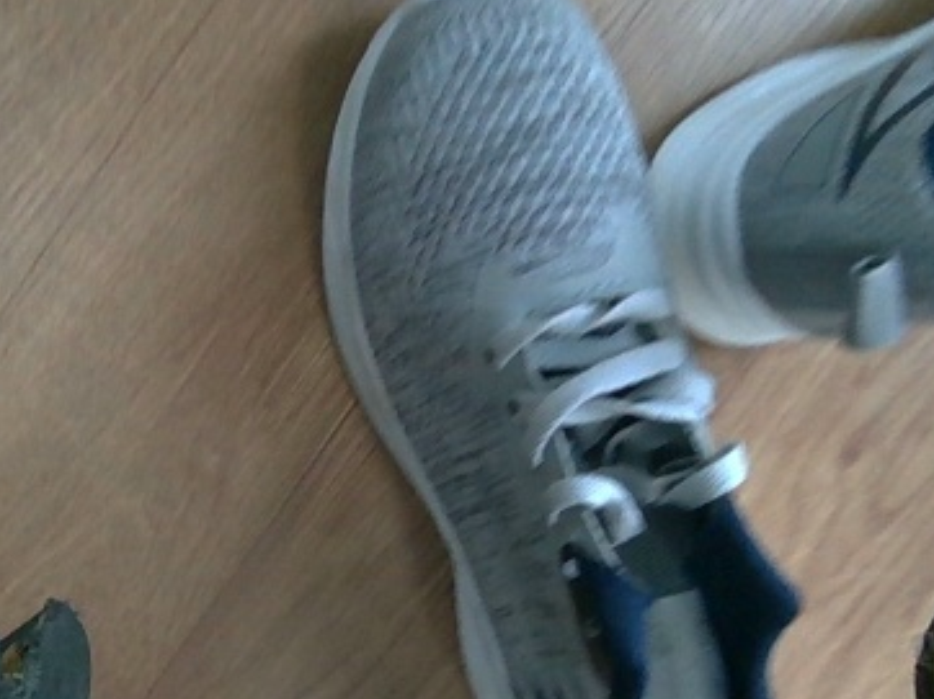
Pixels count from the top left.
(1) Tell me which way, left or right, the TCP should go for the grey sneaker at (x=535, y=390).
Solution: right
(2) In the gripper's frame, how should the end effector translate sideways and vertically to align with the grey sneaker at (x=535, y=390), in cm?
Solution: It's 2.2 cm right and 4.6 cm down.
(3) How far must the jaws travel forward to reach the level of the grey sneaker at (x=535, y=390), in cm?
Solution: About 13.9 cm, forward only.
